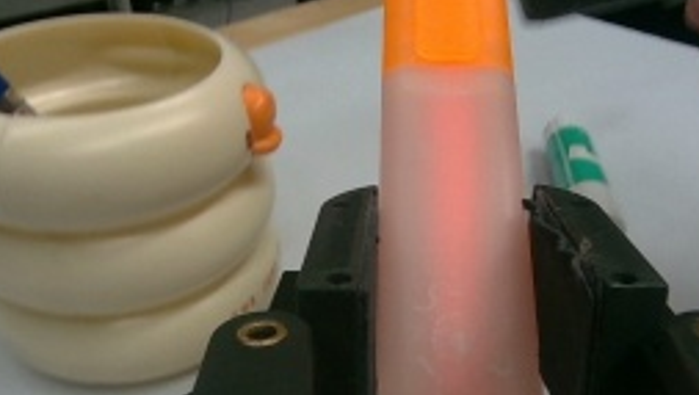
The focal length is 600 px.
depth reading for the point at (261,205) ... 20.4 cm
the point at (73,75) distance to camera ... 22.9 cm
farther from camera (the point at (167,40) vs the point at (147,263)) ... The point at (167,40)
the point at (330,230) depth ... 9.0 cm
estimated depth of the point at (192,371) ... 21.4 cm
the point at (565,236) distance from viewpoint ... 8.1 cm
